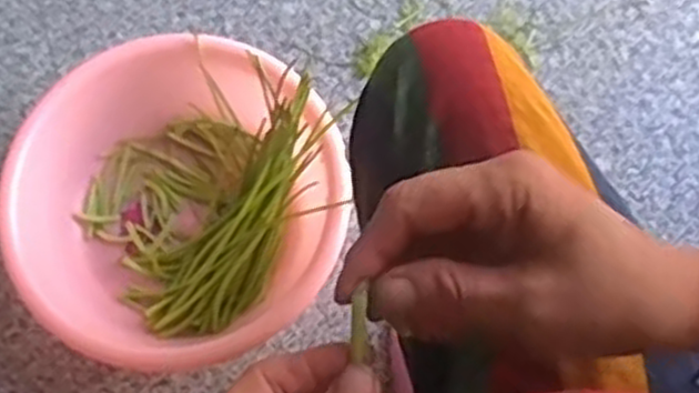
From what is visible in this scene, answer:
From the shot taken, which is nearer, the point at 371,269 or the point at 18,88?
the point at 371,269

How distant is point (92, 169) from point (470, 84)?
1.637 feet

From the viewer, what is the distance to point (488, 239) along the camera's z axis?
0.925ft

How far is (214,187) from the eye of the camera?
86.2cm

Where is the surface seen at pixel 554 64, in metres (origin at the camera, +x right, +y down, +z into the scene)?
(0.225, -0.145, 0.937)

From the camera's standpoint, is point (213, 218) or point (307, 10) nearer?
point (213, 218)

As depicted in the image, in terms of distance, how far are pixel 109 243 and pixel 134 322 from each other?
0.300 ft

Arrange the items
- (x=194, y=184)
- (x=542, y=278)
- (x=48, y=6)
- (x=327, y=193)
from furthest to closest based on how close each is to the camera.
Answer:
(x=48, y=6) > (x=194, y=184) > (x=327, y=193) > (x=542, y=278)

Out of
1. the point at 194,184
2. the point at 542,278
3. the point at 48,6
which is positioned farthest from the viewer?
the point at 48,6

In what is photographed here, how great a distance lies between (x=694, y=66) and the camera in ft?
3.09

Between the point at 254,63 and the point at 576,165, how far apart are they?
1.355 feet

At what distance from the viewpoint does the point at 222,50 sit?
2.679ft

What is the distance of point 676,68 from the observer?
939 millimetres

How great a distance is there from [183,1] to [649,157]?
0.54 m

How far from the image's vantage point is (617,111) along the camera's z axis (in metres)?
0.92

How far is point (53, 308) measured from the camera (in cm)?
74.0

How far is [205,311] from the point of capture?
2.622 ft

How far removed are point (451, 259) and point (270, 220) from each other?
0.52 metres

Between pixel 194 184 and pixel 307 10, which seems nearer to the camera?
pixel 194 184

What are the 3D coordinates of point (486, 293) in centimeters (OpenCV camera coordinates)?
(4.6, 3.3, 28.5)

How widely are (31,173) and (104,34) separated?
20.6 cm

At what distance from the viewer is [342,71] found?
927 millimetres

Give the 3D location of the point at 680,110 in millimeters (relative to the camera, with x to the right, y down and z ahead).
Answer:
(356, -93, 922)
